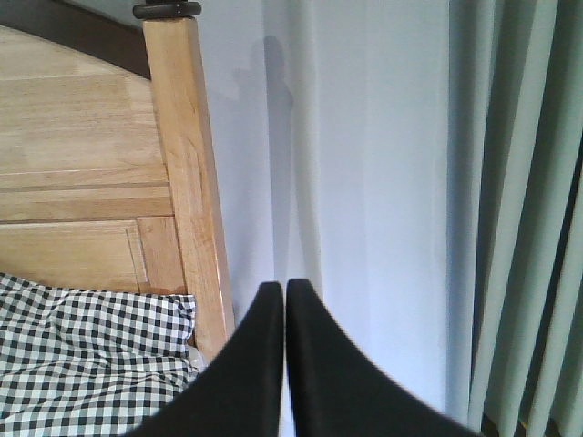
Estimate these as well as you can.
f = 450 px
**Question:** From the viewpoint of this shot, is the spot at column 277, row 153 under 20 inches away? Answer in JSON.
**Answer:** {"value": false}

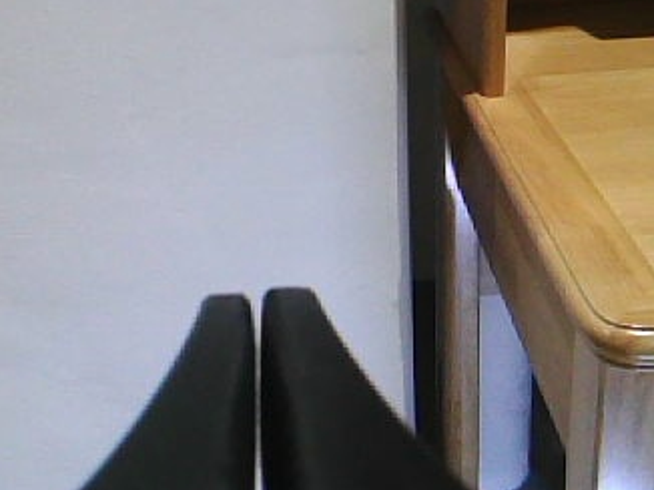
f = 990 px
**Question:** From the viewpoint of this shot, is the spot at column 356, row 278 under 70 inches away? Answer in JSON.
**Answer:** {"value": true}

